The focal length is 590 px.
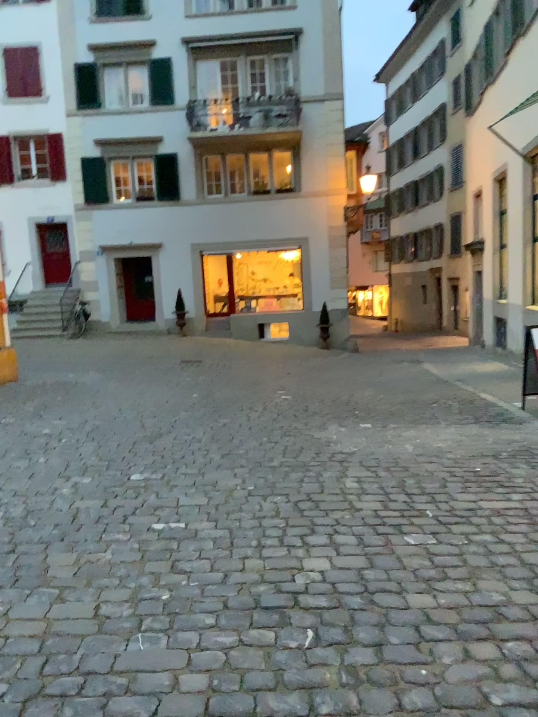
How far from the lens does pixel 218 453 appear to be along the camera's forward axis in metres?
4.82

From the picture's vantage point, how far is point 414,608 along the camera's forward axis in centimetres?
245

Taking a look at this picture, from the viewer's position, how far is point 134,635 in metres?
2.26

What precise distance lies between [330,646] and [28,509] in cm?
217

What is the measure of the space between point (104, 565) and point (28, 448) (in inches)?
90.9

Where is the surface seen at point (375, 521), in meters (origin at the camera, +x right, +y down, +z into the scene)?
(0.62, 0.98, 3.41)

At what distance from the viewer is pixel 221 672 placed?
205cm

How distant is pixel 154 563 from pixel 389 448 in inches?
103

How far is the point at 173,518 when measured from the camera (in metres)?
3.45

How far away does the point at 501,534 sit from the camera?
10.6 feet

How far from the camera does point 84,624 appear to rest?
2.33m

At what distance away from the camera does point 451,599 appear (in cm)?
253

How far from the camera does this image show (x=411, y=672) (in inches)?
80.6

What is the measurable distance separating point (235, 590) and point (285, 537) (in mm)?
629

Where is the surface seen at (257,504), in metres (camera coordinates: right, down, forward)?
(-0.06, 0.96, 3.70)

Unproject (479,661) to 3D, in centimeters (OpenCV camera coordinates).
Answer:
(75, 111, 212)
